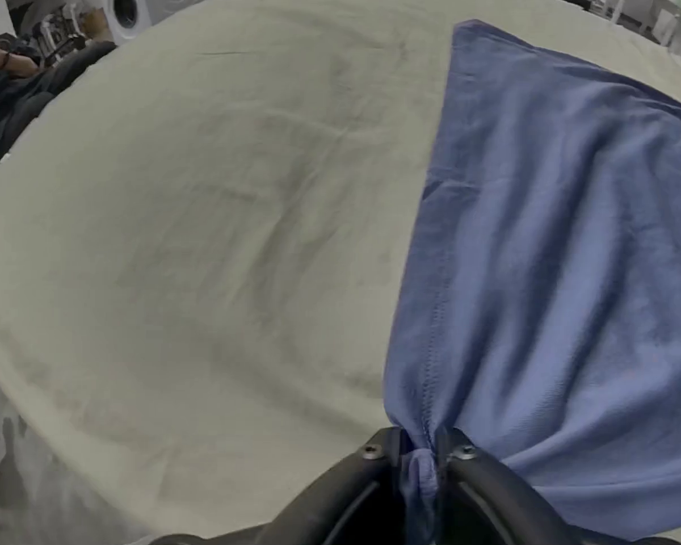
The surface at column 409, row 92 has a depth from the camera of 220 mm.
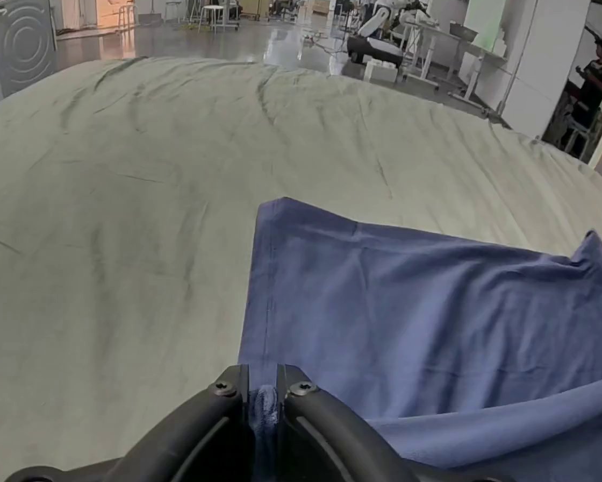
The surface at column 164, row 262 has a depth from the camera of 233 mm.
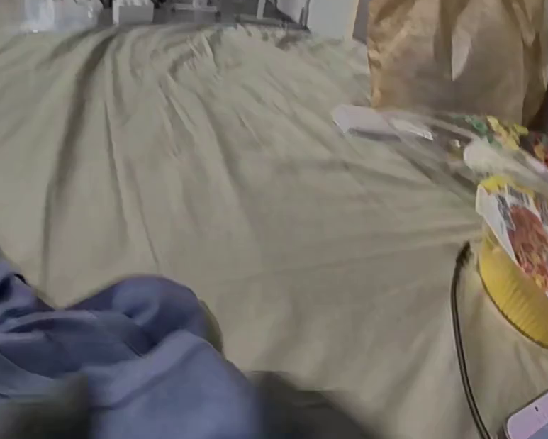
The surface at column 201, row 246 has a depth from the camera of 284 mm.
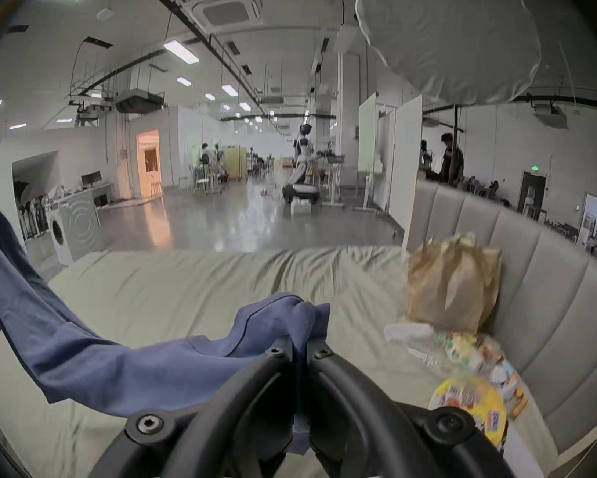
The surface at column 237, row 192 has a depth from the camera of 5359 mm.
